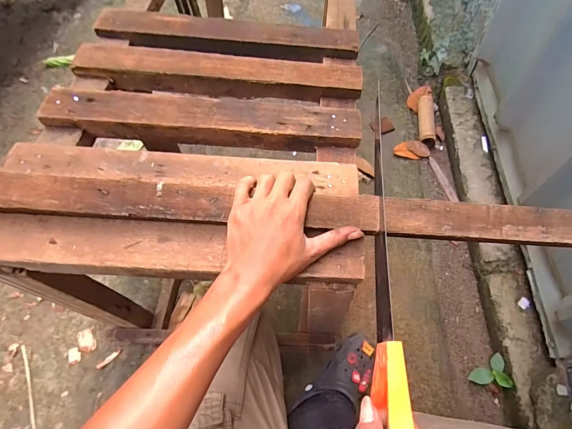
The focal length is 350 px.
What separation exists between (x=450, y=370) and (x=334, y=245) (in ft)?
1.835

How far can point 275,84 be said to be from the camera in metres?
0.566

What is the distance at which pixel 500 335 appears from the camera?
0.710 meters

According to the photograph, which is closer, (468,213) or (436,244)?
(468,213)

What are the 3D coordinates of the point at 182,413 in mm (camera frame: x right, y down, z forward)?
(-86, 169, 308)

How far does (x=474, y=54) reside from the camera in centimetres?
102.8

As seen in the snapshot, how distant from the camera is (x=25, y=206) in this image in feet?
1.353

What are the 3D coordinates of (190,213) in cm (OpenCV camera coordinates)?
(-10.3, -0.1, 40.0)

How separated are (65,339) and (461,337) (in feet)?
2.863

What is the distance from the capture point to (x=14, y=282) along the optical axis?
47.7 centimetres

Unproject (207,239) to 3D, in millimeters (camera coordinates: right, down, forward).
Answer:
(-90, 29, 423)

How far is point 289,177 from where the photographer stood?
392 mm

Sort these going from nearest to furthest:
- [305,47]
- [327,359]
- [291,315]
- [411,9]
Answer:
[305,47] < [327,359] < [291,315] < [411,9]

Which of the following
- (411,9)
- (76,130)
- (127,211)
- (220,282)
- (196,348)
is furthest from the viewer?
(411,9)

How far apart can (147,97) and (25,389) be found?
64.4 centimetres

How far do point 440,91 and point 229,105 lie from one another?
0.881 meters

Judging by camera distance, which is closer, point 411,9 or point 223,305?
point 223,305

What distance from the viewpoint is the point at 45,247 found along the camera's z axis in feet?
1.408

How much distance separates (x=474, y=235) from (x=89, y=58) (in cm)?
64.0

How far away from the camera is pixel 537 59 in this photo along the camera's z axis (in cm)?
68.1

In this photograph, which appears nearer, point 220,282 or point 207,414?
point 220,282

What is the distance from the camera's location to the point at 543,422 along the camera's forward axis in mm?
600

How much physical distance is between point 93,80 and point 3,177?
0.788 ft
